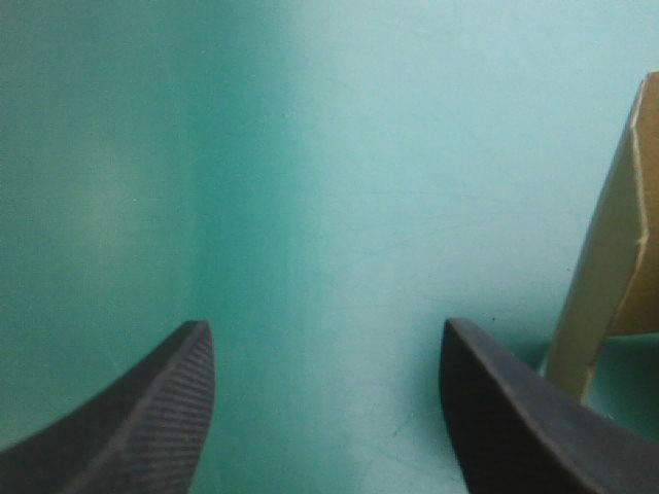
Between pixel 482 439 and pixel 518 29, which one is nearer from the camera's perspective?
pixel 482 439

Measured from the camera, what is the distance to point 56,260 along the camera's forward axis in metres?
0.321

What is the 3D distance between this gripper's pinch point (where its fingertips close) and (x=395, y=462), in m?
0.190

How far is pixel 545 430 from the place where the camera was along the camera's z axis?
73 millimetres

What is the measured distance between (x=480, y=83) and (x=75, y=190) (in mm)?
307

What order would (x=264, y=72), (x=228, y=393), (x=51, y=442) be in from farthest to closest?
(x=264, y=72) > (x=228, y=393) > (x=51, y=442)

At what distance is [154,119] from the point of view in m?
0.373

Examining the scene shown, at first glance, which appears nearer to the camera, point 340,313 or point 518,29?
point 340,313

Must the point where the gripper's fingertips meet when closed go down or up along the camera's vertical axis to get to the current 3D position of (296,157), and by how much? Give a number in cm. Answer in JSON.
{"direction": "up", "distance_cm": 7.7}

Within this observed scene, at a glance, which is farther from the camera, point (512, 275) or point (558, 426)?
point (512, 275)

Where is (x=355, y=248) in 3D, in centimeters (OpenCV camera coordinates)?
(2.0, 1.8, 33.4)

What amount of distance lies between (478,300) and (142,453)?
27.4cm

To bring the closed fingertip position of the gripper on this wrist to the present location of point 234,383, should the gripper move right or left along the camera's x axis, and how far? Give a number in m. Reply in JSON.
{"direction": "left", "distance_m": 0.054}

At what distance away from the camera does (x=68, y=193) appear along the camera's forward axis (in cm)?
34.3

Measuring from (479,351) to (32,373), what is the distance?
0.922 feet

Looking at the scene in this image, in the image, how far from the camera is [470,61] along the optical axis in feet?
1.351

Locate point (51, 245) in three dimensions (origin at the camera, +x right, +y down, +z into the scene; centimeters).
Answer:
(-17.3, 1.5, 32.6)

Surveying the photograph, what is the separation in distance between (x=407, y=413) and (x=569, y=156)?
22.1 cm

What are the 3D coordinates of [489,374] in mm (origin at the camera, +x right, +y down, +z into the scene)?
(29, 27, 90)

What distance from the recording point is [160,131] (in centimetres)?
36.9

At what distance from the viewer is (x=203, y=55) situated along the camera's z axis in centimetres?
40.4

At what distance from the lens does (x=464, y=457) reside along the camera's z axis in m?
0.104

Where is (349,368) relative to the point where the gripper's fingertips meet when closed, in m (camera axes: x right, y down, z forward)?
(0.013, 0.055, 0.179)

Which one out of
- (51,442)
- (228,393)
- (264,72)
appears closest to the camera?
(51,442)

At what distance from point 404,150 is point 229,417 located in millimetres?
213

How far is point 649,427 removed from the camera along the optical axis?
0.293 m

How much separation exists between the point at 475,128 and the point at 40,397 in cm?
33.2
